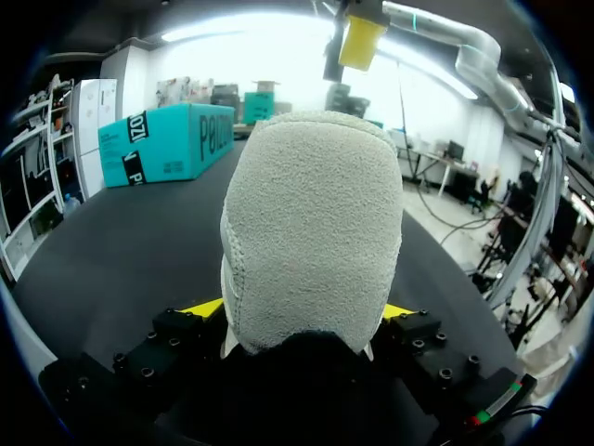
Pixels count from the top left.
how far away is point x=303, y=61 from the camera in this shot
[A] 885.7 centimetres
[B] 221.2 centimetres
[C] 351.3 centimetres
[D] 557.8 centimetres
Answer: B
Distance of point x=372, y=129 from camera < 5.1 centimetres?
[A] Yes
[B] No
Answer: B
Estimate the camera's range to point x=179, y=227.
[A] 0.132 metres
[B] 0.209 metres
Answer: B
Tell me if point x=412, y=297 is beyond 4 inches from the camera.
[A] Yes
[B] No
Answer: A
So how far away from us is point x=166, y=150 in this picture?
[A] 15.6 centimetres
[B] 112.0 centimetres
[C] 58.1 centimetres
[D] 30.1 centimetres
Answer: D
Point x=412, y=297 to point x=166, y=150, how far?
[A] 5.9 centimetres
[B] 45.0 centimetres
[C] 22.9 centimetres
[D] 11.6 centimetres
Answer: B
